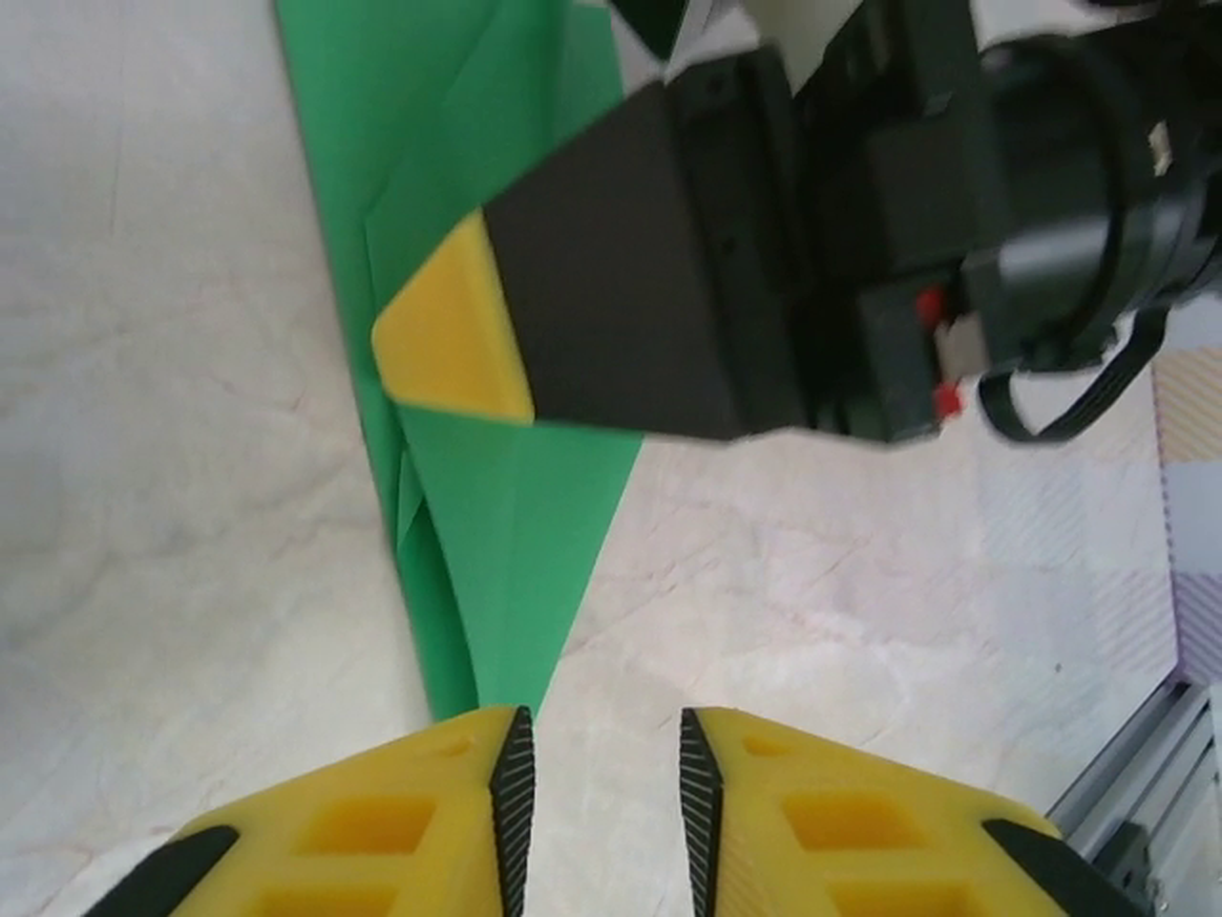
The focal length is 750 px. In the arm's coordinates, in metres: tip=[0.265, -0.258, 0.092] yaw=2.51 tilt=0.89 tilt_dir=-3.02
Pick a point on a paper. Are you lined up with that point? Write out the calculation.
Paper: at (506, 554)
Spot straight below the gripper: (350, 671)
Error right in the picture ≈ 0.036 m
Error up in the picture ≈ 0.022 m
Picture right, in the arm's axes = (cos(yaw), sin(yaw)) = (cos(2.51), sin(2.51)) = (-0.807, 0.590)
Picture up, in the arm's axes = (-sin(yaw), cos(yaw)) = (-0.590, -0.807)
Move = error right × picture right + error up × picture up = 0.036 × (-0.807, 0.590) + 0.022 × (-0.590, -0.807) = (-0.042, 0.003) m
New position = tip + move = (0.265, -0.258) + (-0.042, 0.003) = (0.223, -0.255) m
Length of the move = √((-0.042)² + 0.003²) = 0.042 m
Lined up (within 0.02 m)? 0.042 ≥ 0.02, so no
